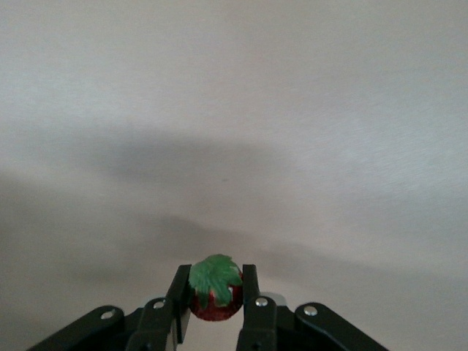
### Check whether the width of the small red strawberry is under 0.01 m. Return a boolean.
false

